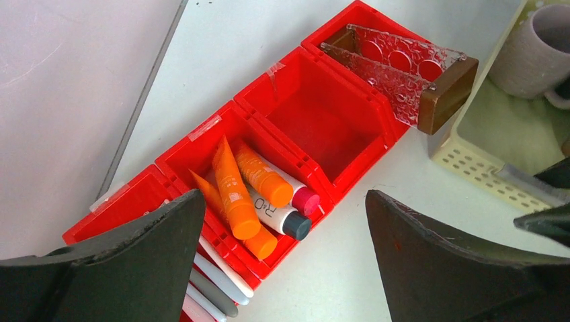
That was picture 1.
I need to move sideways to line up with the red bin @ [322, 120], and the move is 0.06 m to the right.
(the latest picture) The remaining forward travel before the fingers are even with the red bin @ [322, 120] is 0.24 m.
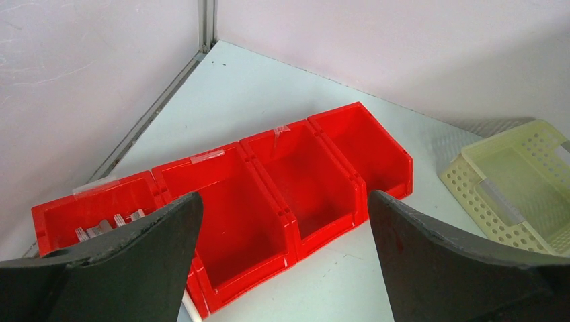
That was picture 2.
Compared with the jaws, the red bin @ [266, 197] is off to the left.
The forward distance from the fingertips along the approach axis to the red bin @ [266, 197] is 0.12 m.
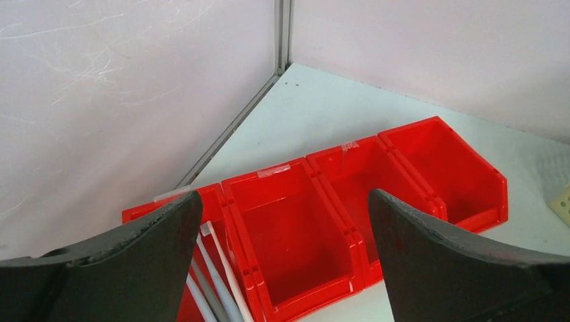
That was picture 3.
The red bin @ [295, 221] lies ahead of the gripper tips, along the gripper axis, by 0.12 m.
